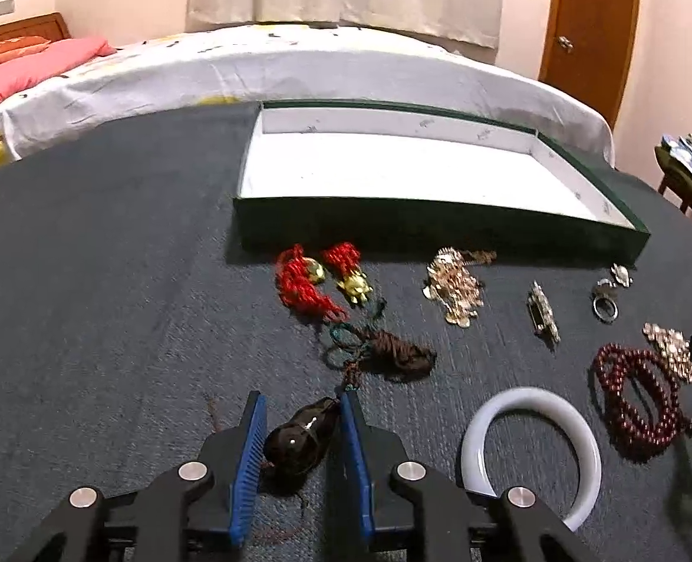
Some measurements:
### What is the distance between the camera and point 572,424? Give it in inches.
~5.1 in

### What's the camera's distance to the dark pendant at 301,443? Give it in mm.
~106 mm

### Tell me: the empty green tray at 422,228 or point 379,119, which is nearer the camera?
the empty green tray at 422,228

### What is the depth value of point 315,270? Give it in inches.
~7.4 in

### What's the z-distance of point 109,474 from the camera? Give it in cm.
~10.0 cm

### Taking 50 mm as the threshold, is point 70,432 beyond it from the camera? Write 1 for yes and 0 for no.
1

